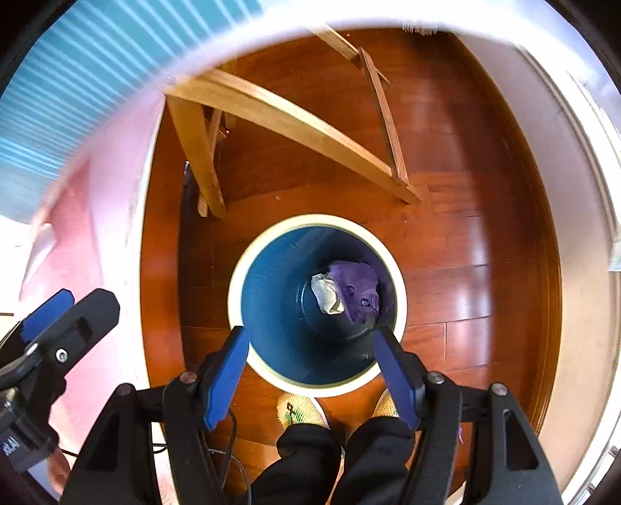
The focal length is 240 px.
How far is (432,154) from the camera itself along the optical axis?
1.606 ft

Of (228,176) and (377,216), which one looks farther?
(228,176)

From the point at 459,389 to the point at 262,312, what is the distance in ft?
1.08

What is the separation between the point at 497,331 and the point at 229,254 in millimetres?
710

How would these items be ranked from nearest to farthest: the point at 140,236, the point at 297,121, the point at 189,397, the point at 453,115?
the point at 189,397
the point at 297,121
the point at 140,236
the point at 453,115

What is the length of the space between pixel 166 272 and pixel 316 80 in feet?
2.33

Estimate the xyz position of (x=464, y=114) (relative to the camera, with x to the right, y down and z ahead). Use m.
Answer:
(0.439, -0.437, 0.468)

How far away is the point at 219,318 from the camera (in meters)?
0.60

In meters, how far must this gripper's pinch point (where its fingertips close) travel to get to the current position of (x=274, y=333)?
0.26

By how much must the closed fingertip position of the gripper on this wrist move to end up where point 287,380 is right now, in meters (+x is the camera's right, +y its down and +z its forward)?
(-0.034, 0.115, 0.164)

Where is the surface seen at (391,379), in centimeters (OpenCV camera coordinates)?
(3.2, 4.5, 8.4)

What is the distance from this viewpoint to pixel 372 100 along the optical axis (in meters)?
0.54

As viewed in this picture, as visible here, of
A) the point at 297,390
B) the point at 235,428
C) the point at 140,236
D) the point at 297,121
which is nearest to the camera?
the point at 297,121

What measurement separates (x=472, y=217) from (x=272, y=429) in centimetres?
74.8

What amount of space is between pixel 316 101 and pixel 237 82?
1.749 ft

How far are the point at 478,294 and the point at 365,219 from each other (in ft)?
1.05

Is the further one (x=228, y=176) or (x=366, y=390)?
(x=228, y=176)

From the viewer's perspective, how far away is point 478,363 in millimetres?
429

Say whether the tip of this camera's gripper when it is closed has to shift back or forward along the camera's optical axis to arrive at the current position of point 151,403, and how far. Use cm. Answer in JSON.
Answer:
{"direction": "back", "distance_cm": 6.8}

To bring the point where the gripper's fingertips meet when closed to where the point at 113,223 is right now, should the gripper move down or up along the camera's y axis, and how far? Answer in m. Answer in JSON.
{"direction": "up", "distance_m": 0.112}

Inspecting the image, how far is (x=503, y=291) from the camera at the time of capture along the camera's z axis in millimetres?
426

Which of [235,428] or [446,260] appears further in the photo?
[235,428]

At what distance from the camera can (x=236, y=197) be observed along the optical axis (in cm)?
61.3

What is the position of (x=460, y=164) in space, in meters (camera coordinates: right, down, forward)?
(0.374, -0.258, 0.469)

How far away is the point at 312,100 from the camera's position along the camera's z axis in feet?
1.93

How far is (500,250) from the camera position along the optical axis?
434mm

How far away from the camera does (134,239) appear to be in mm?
348
